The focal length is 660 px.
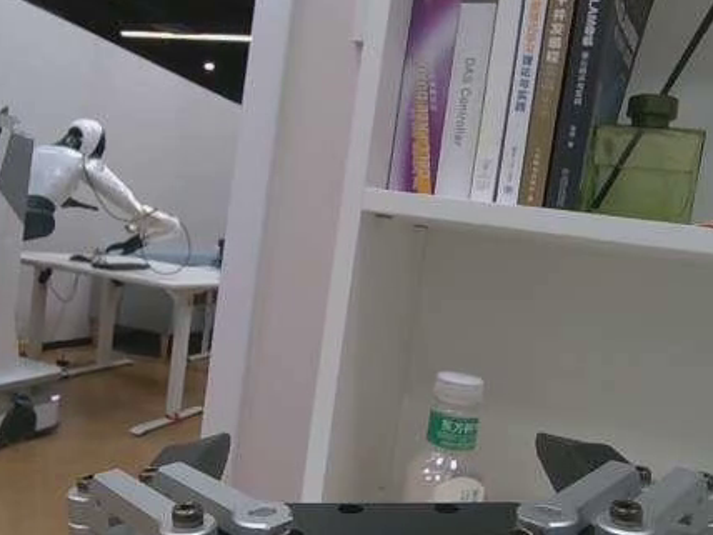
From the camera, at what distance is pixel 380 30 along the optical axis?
1.711 ft

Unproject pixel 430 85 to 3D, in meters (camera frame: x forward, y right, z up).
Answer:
(0.569, 0.063, 0.155)

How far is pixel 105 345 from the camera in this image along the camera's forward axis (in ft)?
12.615

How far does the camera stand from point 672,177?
556mm

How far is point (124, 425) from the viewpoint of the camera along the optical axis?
117.61 inches

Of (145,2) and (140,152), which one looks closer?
(140,152)

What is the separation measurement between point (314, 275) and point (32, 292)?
300.7cm

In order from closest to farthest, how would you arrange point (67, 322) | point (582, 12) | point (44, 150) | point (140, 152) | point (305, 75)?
point (582, 12)
point (305, 75)
point (44, 150)
point (67, 322)
point (140, 152)

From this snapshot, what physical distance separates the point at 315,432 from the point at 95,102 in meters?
4.189

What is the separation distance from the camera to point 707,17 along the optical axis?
57.2 centimetres

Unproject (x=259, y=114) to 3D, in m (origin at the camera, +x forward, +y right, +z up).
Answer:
(0.819, -0.121, 0.189)

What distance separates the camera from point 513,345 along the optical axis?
720 millimetres

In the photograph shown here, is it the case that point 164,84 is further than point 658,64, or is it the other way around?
point 164,84

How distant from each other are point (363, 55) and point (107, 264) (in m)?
2.869

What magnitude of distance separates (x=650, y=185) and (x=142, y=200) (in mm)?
4376

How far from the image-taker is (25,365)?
8.838 feet

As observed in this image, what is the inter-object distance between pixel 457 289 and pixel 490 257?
5.1cm

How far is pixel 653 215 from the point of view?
561 mm

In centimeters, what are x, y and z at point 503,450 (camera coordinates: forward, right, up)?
(72.2, 16.4, -20.4)

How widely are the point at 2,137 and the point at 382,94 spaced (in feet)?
7.526

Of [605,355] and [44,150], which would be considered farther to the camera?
[44,150]

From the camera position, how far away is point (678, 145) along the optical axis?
554 millimetres

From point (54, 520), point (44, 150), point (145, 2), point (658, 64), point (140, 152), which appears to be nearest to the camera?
point (658, 64)
